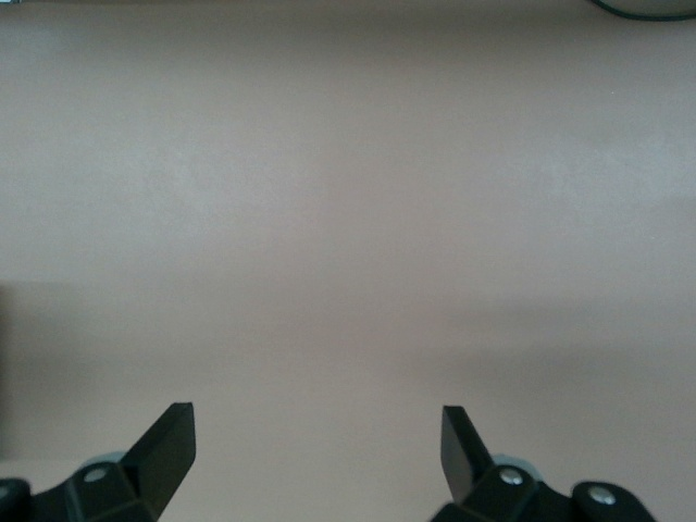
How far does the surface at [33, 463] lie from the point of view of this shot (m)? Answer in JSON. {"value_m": 0.593}
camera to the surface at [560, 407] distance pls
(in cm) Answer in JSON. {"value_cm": 56.7}
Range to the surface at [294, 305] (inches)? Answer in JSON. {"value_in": 22.3}
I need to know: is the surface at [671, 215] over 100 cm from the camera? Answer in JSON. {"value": false}
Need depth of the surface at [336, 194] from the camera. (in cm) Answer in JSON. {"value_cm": 55.3}
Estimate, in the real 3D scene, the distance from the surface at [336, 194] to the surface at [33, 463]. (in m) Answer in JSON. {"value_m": 0.574}
